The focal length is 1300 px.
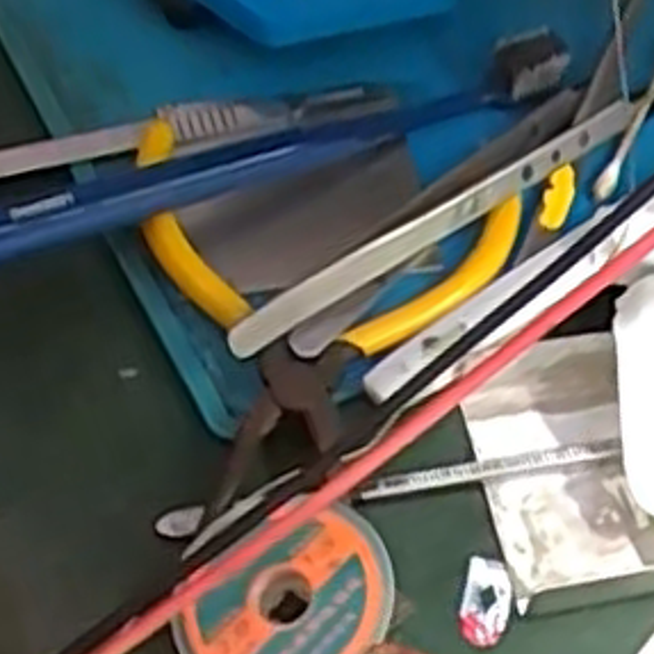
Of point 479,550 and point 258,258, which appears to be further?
point 258,258

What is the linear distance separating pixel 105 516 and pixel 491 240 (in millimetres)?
117

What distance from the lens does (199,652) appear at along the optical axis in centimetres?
27.3

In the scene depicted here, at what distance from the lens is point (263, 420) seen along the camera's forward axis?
305 millimetres

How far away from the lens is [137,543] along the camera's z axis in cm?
29.8

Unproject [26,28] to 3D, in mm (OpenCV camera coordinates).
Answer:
(-93, -93, 413)

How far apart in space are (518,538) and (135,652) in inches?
3.53

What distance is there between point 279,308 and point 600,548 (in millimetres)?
94

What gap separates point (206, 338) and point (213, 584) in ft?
0.254

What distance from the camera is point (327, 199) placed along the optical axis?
0.364 m

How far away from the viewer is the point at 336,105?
0.371 m

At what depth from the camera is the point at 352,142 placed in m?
0.356

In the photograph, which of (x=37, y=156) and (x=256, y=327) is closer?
(x=256, y=327)

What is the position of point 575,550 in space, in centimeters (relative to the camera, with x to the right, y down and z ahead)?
(5.8, 5.2, 30.1)

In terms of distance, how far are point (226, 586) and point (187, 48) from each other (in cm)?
19.3

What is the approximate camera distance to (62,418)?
31.5 centimetres

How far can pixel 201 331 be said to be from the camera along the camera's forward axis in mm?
328

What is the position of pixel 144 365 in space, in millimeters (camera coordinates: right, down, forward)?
(-45, 10, 327)

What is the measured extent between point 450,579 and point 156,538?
67 mm

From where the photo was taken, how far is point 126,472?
305 mm
